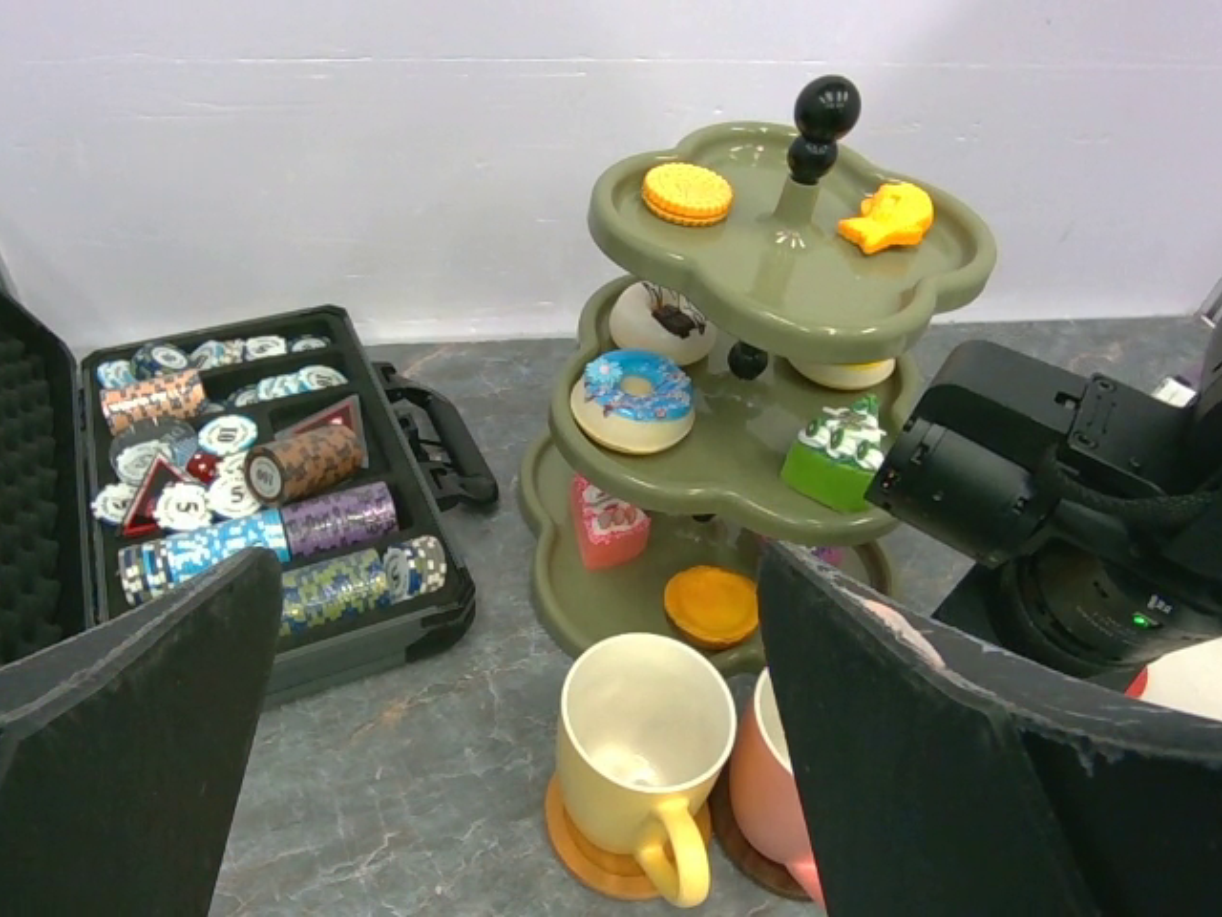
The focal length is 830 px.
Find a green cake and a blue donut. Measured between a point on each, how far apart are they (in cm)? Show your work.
Green cake: at (831, 463), depth ≈ 42.9 cm
Blue donut: at (663, 405), depth ≈ 45.0 cm
Offset in the image plane ≈ 9.0 cm
Depth offset = 45.0 - 42.9 = 2.1 cm
Distance = sqrt(offset in the image plane^2 + depth offset^2) = sqrt(9.0^2 + 2.1^2) = 9.2 cm
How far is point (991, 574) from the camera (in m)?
0.347
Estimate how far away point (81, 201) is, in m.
0.662
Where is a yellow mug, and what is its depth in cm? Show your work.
Pixel: (646, 702)
Edge pixels: (624, 852), (662, 637)
Size in pixels = sqrt((662 - 624)^2 + (852 - 637)^2) = 218 px
Physical size ≈ 10.1 cm
Depth = focal length * physical size / size in pixels = 830 * 10.1 / 218 = 38.5 cm
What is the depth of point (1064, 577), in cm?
29.2
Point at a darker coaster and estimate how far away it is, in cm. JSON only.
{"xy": [758, 868], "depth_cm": 42.4}
